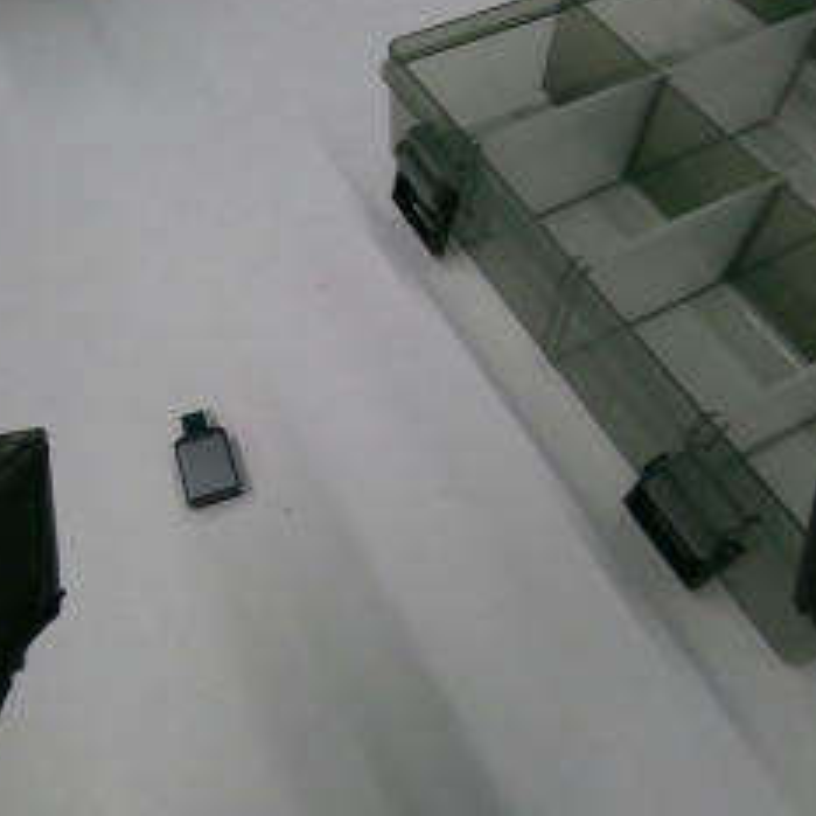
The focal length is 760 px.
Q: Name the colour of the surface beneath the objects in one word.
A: White
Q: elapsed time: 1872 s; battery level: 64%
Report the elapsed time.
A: 1872 s
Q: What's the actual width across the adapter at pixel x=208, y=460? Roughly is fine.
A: ~16 mm
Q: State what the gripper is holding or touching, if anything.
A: Nothing that can be seen
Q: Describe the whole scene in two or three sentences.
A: A small dark device with a grey face and a short plug-like tab lies on a plain white surface. To the upper right is a translucent, smoky green-grey plastic box with dividers and dark latches, and its visible compartments look empty. Dark parts, probably gripper fingers, show at the left and right edges.
